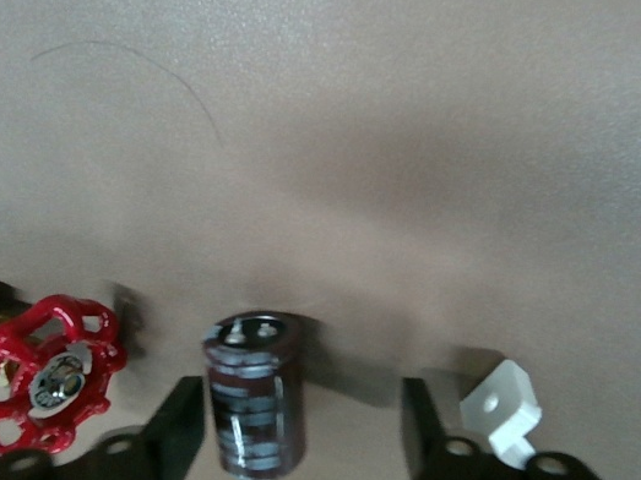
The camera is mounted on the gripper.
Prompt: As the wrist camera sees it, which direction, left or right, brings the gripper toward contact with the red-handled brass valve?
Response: left

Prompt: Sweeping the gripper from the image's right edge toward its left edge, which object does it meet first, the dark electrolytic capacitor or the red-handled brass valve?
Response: the dark electrolytic capacitor

